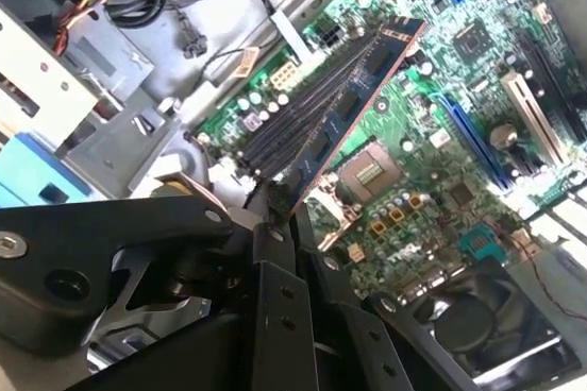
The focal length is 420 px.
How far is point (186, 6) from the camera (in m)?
0.30
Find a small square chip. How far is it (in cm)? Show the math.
Location: (472, 43)
Edges: (464, 28), (482, 55)
Size in pixels = sqrt((482 - 464)**2 + (55 - 28)**2) = 32 px
Physical size ~ 2.3 cm
Depth = focal length * physical size / size in pixels = 420 * 2.3 / 32 = 30.2 cm
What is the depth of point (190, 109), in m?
0.33
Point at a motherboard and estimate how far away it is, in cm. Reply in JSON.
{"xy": [480, 133], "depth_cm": 32.5}
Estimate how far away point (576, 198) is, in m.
0.34
